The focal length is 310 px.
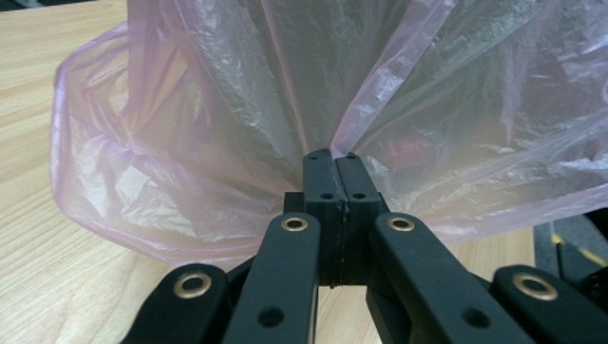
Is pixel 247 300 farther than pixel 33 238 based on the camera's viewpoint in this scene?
No

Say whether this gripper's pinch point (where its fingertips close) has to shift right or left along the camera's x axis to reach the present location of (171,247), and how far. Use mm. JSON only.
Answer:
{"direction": "left", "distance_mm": 85}

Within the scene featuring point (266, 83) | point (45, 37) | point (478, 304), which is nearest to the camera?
point (478, 304)

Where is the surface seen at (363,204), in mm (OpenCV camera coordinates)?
(16, 9, 83)

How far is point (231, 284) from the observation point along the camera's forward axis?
0.064 metres

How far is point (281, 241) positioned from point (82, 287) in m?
0.164

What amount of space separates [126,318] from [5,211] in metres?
0.107

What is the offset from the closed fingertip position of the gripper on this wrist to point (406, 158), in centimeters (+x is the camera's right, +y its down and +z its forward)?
(3.5, -1.3, 2.3)

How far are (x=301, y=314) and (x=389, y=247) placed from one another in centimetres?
2.6

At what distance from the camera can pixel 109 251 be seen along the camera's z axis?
0.189 meters

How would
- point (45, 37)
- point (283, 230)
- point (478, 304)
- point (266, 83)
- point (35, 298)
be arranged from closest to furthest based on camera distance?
point (478, 304) → point (283, 230) → point (266, 83) → point (35, 298) → point (45, 37)

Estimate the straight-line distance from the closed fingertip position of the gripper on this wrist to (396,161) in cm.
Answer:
4.0

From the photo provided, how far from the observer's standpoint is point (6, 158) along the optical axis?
0.710 ft

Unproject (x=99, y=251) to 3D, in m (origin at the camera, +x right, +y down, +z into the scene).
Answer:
(-0.124, 0.048, 0.187)

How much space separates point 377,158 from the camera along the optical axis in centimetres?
13.3

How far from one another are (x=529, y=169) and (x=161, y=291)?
14.2 cm

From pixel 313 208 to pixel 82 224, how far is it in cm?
17.1

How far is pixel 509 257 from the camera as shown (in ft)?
0.884

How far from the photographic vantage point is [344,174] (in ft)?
0.326

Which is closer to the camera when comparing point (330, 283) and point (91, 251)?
point (330, 283)

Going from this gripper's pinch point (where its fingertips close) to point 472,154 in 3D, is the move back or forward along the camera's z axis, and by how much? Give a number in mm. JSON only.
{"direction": "forward", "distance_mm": 25}

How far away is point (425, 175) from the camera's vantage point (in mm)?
143

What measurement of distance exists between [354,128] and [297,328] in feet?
0.290

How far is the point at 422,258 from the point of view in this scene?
0.203ft

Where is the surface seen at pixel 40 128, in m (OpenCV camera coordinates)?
(-0.207, -0.035, 0.243)

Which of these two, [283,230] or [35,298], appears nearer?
[283,230]

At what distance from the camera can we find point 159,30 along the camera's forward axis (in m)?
0.130
